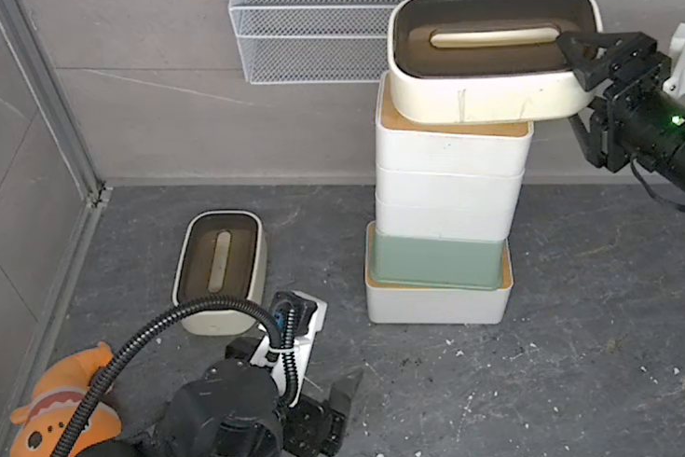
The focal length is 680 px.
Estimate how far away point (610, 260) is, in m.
1.123
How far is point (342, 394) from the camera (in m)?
0.588
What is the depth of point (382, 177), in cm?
82.3
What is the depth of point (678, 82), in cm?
58.0
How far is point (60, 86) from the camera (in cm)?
110.7
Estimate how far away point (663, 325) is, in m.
1.045
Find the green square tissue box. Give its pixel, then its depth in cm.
(473, 263), 92.7 cm
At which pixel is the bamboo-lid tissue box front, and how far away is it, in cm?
(478, 205), 84.0 cm
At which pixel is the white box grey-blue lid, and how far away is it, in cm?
(407, 203), 84.8 cm
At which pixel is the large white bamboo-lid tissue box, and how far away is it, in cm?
(387, 301), 99.6 cm
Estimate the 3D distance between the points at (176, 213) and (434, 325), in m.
0.500
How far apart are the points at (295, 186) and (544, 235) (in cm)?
45.0
